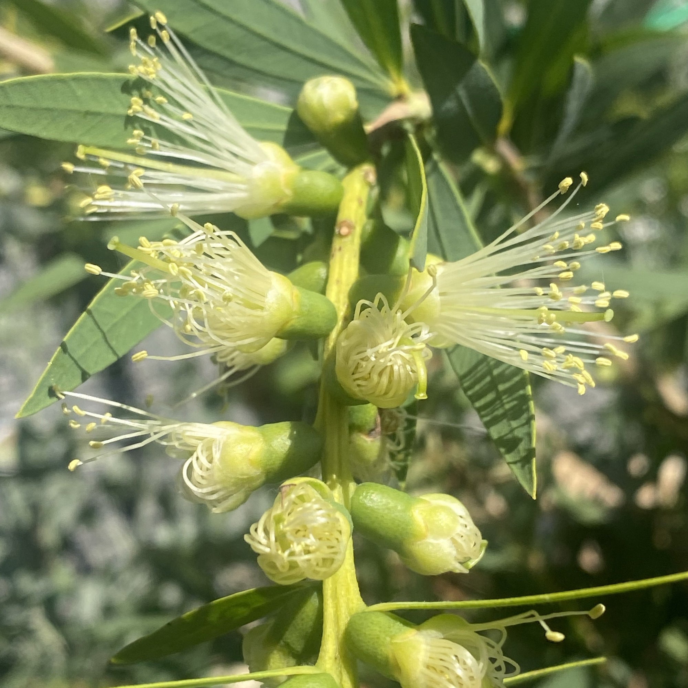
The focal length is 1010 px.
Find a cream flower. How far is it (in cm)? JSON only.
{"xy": [527, 296], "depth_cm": 10.4}
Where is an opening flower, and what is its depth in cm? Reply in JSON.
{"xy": [185, 146], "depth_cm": 10.7}
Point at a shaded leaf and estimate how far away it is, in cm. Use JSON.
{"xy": [472, 366], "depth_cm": 10.0}
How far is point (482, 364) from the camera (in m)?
0.100
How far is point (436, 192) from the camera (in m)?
0.109
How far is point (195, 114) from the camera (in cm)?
10.5
